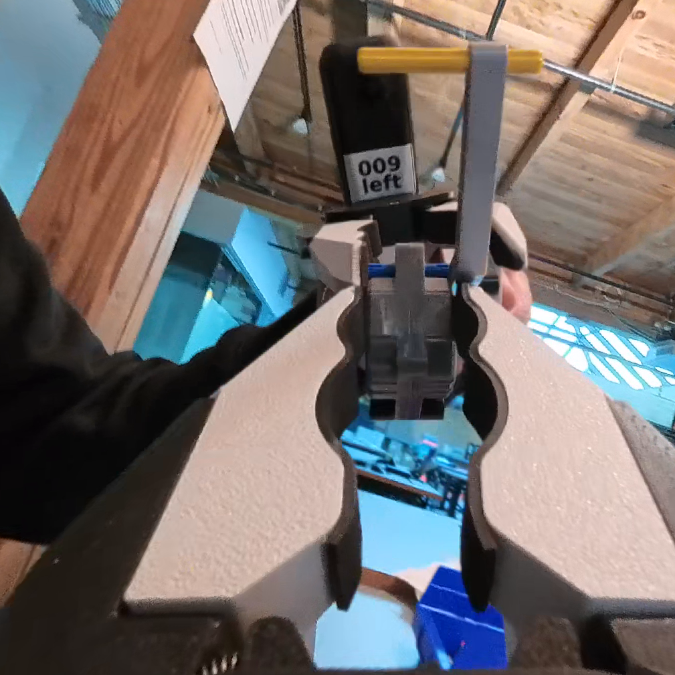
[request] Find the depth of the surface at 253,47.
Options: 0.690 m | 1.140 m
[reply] 1.140 m
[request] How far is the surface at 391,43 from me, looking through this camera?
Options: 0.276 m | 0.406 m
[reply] 0.406 m
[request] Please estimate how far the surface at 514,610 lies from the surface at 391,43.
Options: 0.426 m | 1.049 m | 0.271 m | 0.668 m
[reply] 0.426 m
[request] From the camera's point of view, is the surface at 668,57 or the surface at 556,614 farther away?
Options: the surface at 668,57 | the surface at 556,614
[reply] the surface at 668,57
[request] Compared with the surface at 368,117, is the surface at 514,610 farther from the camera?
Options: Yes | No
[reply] No
